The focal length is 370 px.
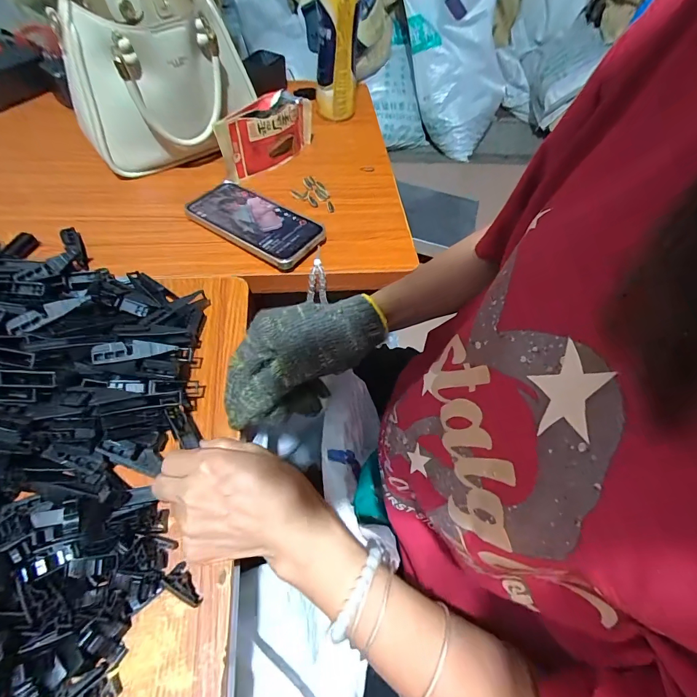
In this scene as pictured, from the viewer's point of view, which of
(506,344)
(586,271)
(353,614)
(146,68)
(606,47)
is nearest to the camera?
(586,271)

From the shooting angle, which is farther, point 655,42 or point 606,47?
point 606,47

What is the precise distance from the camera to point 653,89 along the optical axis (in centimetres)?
15.3

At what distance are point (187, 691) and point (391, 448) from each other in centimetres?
19.7

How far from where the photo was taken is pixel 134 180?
495mm

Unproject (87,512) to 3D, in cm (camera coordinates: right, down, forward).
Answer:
(-18.2, 11.5, 26.1)

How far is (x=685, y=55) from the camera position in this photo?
0.143 m

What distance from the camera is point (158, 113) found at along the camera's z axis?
1.465ft

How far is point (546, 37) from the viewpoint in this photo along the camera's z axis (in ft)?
5.735

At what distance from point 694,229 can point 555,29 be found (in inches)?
91.93

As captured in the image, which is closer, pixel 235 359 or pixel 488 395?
pixel 488 395

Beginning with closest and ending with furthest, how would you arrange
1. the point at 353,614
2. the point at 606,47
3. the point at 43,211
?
the point at 353,614 → the point at 43,211 → the point at 606,47

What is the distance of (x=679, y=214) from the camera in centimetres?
11.9

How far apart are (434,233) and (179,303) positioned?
0.960 metres

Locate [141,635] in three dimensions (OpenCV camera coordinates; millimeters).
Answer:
(-136, 189, 246)

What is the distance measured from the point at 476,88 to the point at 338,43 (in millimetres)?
1265

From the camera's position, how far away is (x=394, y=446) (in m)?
0.267

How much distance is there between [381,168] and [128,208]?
1.149ft

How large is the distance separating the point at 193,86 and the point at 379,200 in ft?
0.854

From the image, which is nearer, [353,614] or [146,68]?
[353,614]

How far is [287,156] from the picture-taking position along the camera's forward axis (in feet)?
1.775

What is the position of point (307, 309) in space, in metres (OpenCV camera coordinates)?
(-0.033, -0.031, 0.294)

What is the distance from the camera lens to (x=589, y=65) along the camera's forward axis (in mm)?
1553
